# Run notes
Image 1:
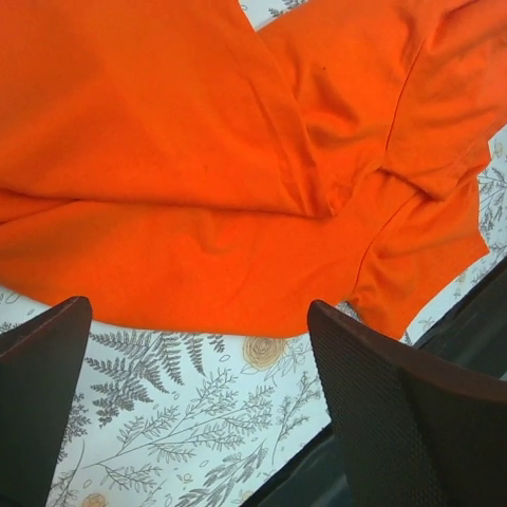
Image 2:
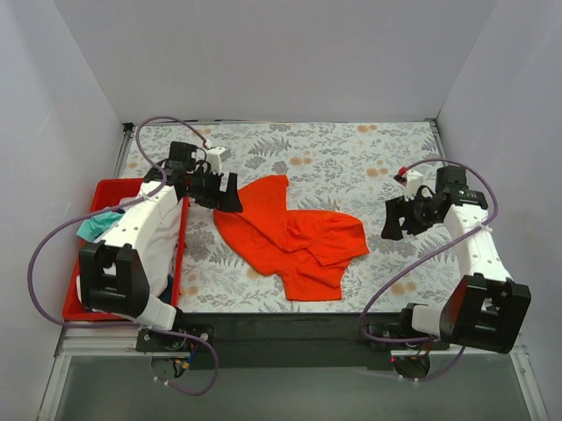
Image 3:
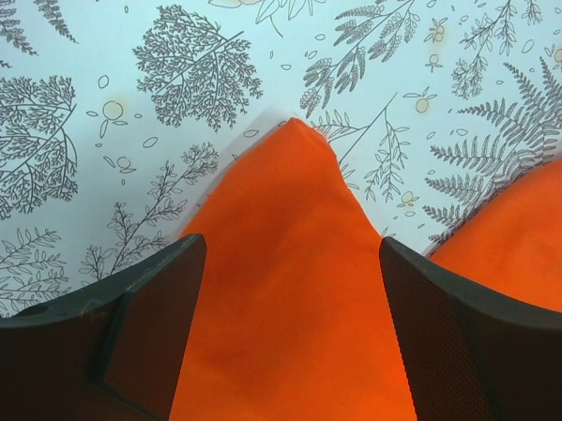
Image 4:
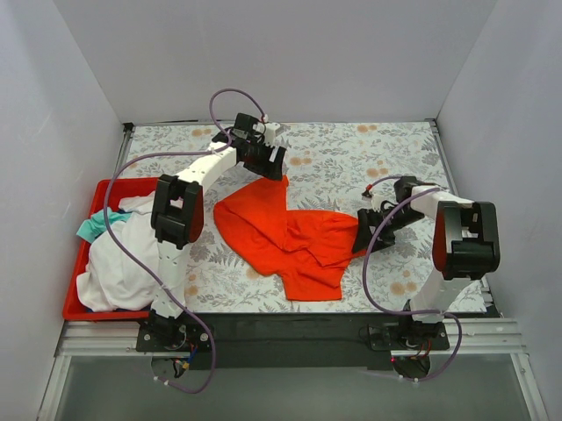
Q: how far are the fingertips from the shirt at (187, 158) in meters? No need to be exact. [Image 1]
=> 0.13 metres
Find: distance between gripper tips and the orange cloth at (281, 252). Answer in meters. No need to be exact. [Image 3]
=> 0.05 metres
